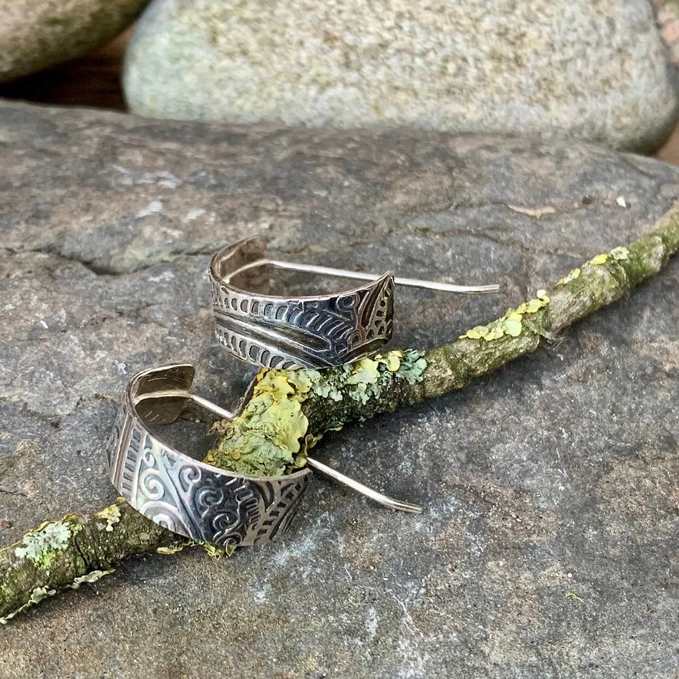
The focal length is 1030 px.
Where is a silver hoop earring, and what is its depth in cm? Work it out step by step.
Location: (196, 480)
Endpoints: (113, 425), (419, 510)
Size in pixels = √((419 - 113)² + (510 - 425)²) = 318 px
True size ≈ 3.0 cm
Depth = focal length × true size / size in pixels = 1030 × 3.0 / 318 = 9.7 cm
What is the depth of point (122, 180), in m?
0.130
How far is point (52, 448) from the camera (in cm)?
10.5
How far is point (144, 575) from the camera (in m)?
0.100
